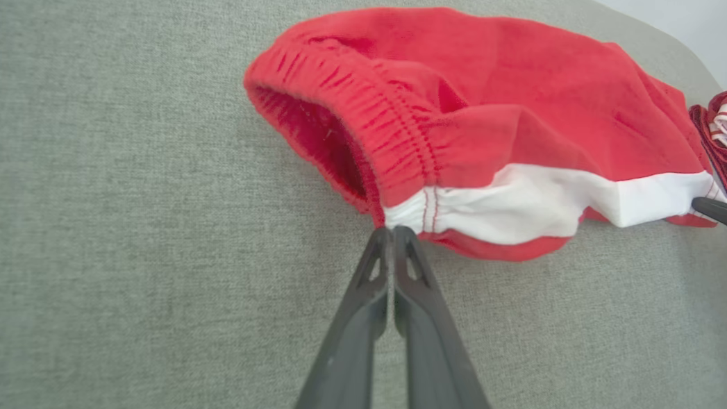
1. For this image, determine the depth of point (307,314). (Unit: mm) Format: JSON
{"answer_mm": 127}
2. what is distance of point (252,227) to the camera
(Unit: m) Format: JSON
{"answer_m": 0.129}
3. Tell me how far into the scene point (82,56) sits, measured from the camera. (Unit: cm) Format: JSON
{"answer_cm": 13.2}
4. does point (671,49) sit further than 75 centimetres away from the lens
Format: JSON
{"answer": false}
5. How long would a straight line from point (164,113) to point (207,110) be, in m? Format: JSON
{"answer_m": 0.015}
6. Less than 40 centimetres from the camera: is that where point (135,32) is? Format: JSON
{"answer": true}
